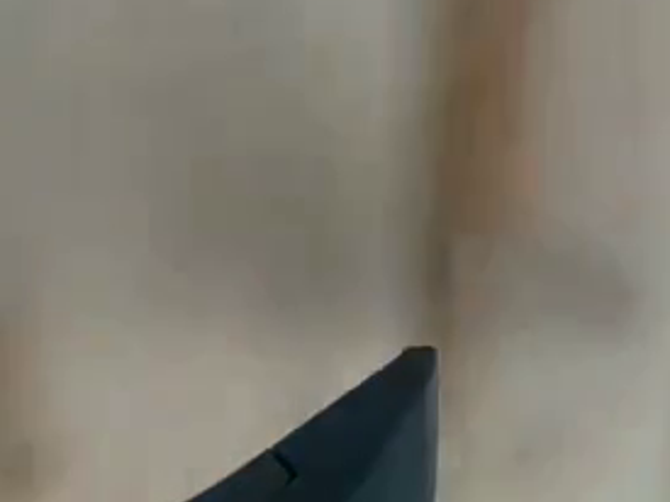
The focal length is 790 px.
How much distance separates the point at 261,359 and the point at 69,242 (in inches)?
1.22

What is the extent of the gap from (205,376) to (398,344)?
0.030 meters

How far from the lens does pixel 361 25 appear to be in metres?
0.101

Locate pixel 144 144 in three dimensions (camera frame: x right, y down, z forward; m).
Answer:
(-0.024, -0.014, 0.113)

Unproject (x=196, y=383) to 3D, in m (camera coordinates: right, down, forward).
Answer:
(-0.020, 0.020, 0.127)

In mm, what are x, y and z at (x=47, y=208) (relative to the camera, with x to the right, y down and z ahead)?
(-38, -6, 120)

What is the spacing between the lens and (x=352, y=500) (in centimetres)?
6.6

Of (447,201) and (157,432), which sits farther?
(157,432)

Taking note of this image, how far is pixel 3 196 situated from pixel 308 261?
0.042 metres

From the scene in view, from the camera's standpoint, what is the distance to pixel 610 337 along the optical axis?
11.1 cm

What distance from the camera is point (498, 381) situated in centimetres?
11.7

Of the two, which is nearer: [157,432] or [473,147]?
[473,147]

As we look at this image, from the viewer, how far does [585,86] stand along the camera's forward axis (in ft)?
0.323

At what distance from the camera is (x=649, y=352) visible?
11.1 centimetres

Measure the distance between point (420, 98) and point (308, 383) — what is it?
0.153 ft

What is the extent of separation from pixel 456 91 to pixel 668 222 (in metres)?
0.034

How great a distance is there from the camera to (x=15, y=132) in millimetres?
116

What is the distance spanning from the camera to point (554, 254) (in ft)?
0.354

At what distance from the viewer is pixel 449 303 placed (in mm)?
114
